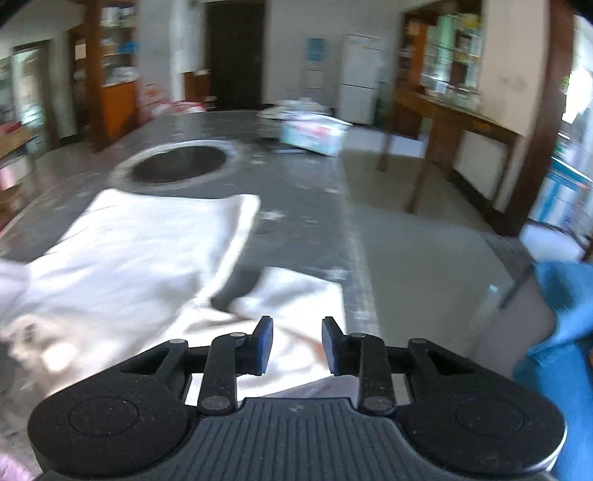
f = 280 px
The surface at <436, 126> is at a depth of 1.35 m.
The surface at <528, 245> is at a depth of 1.61 m.
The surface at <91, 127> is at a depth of 2.41 m.
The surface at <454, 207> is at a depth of 1.92 m.
